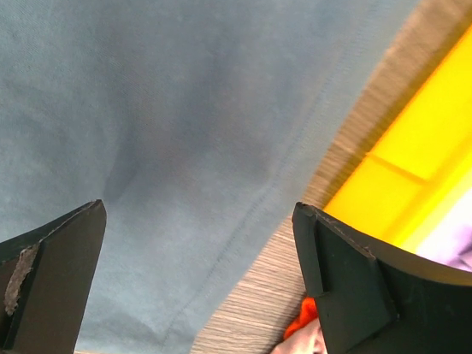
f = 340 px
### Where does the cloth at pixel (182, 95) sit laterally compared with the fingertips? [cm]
0.8 centimeters to the left.

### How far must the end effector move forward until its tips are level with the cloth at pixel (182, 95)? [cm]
4.3 centimeters.

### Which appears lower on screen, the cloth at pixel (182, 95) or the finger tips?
The finger tips.

